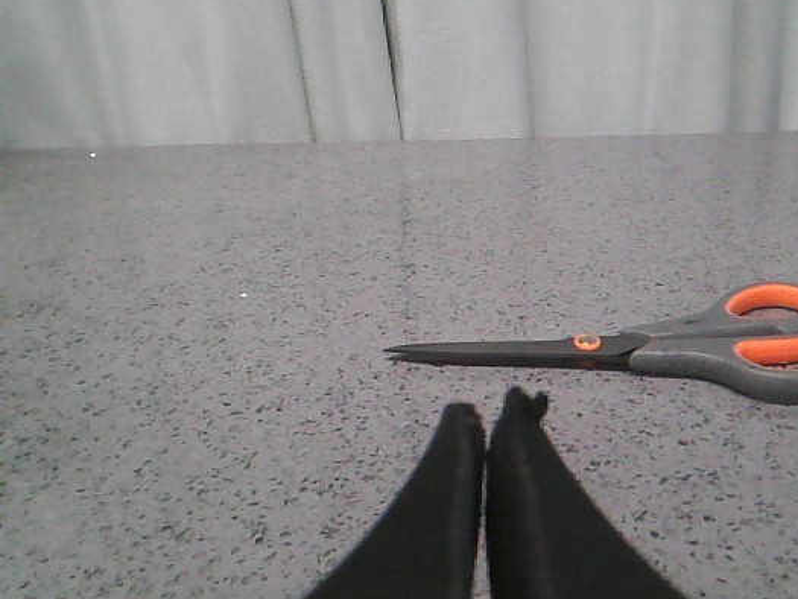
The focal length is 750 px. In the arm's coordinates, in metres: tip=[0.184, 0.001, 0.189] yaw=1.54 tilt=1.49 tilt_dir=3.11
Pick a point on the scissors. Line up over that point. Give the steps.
Scissors: at (765, 342)
Where the gripper would land: below the picture
Error right in the picture ≈ 0.108 m
Error up in the picture ≈ 0.157 m
Picture right, in the arm's axes = (cos(yaw), sin(yaw)) = (cos(1.54), sin(1.54)) = (0.031, 1.000)
Picture up, in the arm's axes = (-sin(yaw), cos(yaw)) = (-1.000, 0.031)
Move = error right × picture right + error up × picture up = 0.108 × (0.031, 1.000) + 0.157 × (-1.000, 0.031) = (-0.154, 0.113) m
Goal = tip + move = (0.184, 0.001) + (-0.154, 0.113) = (0.030, 0.114) m
Length of the move = √((-0.154)² + 0.113²) = 0.191 m
Already lined up (within 0.02 m)? 0.191 ≥ 0.02, so no
